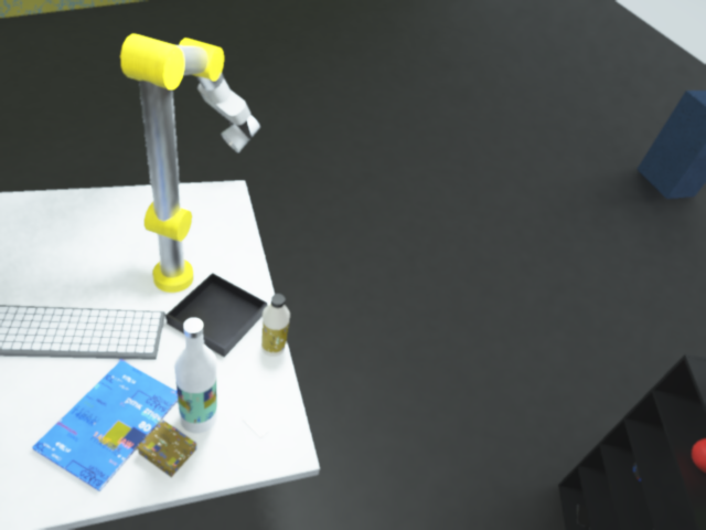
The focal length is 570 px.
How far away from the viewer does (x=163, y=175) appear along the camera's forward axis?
1.147 metres

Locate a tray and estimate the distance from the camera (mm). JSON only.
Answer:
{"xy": [218, 313], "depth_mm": 1351}

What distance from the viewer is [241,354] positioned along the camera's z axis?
1282mm

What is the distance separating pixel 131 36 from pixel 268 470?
836 mm

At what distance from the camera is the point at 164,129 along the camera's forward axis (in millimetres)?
1076

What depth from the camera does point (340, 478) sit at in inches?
69.90

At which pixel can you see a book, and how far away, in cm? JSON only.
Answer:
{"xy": [107, 424], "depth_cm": 110.7}

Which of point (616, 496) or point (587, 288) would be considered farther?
point (587, 288)

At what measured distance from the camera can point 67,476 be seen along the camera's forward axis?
103.8 centimetres

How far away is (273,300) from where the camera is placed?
1.189 meters

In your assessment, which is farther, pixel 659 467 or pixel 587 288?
pixel 587 288

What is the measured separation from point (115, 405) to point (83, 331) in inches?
8.05

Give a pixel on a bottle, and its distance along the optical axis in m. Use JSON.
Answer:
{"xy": [275, 327], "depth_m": 1.217}

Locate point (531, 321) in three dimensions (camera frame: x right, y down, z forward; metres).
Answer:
(0.751, 0.240, 2.384)

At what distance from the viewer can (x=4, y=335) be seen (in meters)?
1.202

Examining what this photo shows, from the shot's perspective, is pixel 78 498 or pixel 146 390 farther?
pixel 146 390

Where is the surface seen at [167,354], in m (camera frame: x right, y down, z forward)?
(-0.411, 0.199, 1.251)

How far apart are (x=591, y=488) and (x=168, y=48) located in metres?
1.660

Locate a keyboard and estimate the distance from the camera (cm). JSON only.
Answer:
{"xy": [79, 332], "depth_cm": 123.5}

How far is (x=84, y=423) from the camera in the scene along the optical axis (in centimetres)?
110.1

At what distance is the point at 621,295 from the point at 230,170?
1940 millimetres
